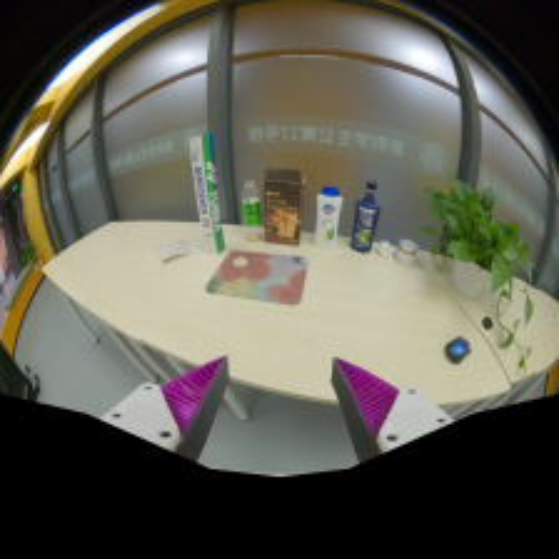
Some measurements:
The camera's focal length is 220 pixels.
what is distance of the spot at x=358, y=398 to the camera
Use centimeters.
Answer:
10.3
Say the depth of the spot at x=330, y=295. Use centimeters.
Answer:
54.5
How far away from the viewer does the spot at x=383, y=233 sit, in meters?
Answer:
0.826
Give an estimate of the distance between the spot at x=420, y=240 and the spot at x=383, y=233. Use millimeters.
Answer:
181
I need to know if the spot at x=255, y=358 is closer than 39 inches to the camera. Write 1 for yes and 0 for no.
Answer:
1
